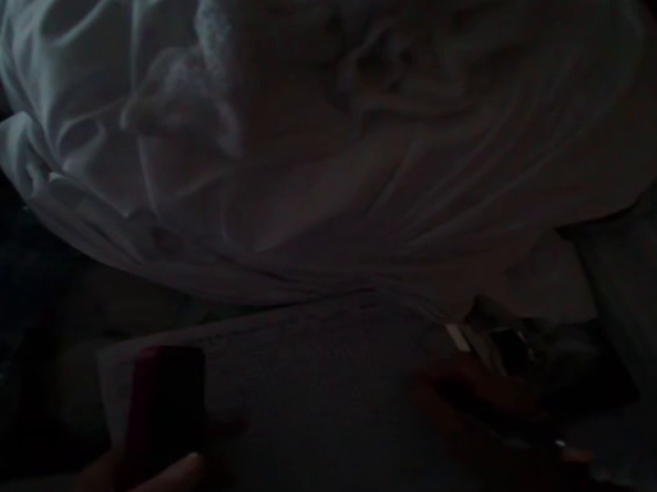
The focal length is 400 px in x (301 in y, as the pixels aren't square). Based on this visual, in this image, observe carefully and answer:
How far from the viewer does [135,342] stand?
1.012ft

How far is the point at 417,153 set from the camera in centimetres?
19.8

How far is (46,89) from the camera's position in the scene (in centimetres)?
16.7

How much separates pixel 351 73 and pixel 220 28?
2.54 inches

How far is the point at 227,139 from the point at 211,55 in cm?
4.0

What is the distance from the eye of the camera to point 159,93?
0.526 ft

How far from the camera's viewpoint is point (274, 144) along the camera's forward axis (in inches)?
7.54

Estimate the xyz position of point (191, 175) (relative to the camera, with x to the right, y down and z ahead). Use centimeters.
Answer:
(-5.8, -3.9, 17.0)

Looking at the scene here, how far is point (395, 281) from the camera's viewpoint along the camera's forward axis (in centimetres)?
33.9

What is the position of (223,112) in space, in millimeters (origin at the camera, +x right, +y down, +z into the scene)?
(-41, -69, 158)

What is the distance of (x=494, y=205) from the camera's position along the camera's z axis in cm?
23.6

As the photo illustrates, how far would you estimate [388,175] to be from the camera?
0.20 meters

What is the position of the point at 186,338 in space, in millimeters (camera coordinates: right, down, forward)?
(-115, 100, 322)

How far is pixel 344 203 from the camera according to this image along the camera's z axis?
200 millimetres
